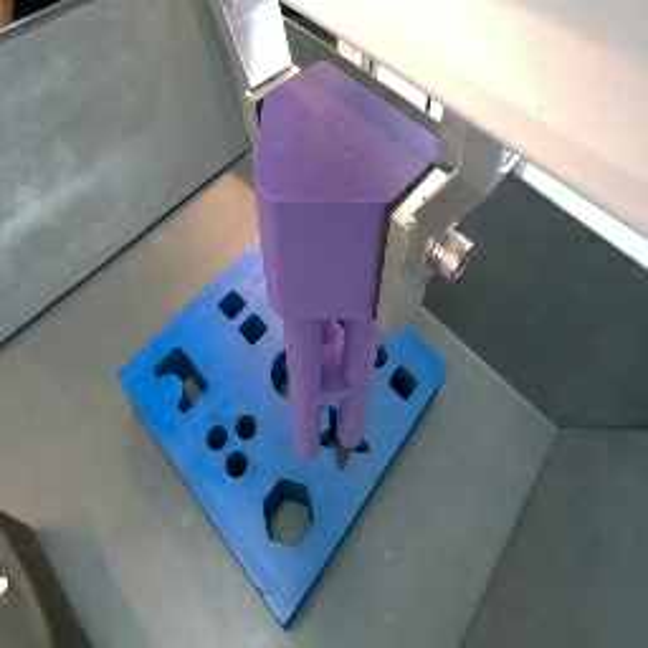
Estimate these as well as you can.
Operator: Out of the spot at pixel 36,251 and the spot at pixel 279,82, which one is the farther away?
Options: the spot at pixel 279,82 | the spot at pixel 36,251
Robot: the spot at pixel 36,251
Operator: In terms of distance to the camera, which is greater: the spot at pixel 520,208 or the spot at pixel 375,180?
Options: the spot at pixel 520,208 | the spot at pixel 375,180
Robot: the spot at pixel 520,208
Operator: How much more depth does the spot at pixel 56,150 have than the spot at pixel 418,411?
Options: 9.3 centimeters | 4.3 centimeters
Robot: 9.3 centimeters
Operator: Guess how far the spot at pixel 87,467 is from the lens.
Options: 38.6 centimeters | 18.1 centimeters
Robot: 38.6 centimeters
